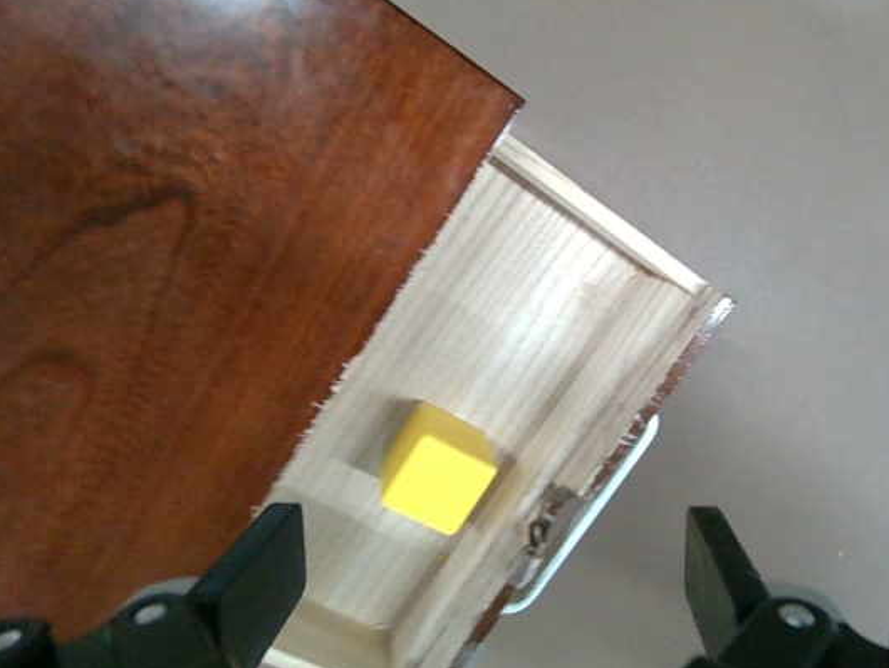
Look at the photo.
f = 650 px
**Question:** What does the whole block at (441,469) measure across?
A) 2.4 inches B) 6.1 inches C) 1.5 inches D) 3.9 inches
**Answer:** A

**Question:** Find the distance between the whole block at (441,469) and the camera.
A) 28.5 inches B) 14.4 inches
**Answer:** B

